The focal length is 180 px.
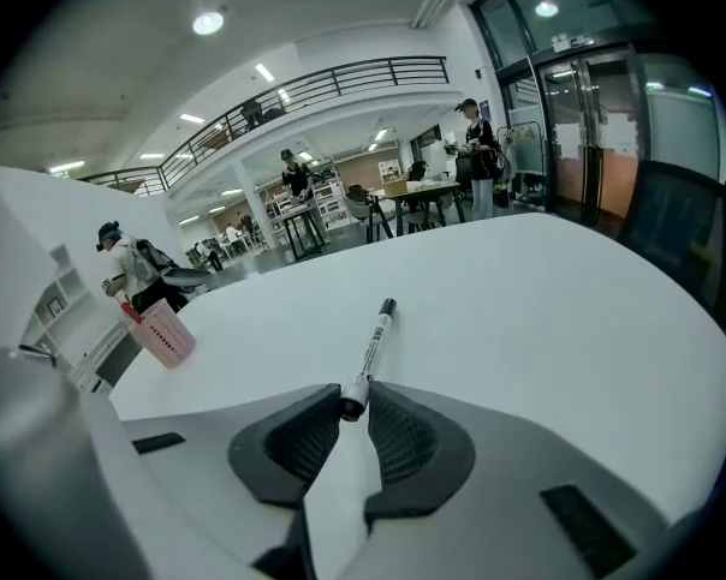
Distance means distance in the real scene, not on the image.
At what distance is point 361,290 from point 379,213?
6.015ft

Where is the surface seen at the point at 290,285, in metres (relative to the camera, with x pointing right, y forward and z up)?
(-0.152, 0.363, 0.010)

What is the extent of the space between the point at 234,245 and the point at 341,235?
10.492ft

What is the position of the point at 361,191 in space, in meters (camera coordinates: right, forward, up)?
(-0.031, 3.884, 2.265)

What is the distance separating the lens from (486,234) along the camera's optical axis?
338 mm

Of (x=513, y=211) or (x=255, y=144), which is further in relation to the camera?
(x=255, y=144)

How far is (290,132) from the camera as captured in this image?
9.963 feet

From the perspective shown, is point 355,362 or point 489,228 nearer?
point 355,362

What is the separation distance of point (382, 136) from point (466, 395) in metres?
6.47

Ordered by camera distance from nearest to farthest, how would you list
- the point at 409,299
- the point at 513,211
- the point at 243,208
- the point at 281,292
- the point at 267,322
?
the point at 409,299, the point at 267,322, the point at 281,292, the point at 513,211, the point at 243,208

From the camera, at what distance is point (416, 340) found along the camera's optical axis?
0.573 ft

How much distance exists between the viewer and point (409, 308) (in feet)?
0.71

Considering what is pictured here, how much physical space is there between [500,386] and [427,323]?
9.4 cm

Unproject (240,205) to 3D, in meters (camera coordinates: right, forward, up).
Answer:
(-3.327, 4.156, 2.333)

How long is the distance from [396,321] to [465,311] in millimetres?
80

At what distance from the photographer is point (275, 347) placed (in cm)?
21.3

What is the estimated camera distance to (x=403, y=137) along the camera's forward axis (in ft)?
14.85

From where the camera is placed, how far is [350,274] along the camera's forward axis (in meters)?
0.33

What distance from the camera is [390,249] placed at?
0.39 meters

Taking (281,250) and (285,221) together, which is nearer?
(285,221)

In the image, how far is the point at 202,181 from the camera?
3178 millimetres

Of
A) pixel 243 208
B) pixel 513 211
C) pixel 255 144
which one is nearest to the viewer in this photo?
pixel 513 211

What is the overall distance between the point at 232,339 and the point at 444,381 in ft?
0.99
